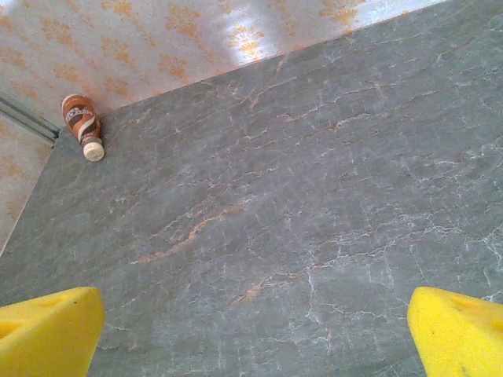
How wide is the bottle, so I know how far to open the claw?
5.1 cm
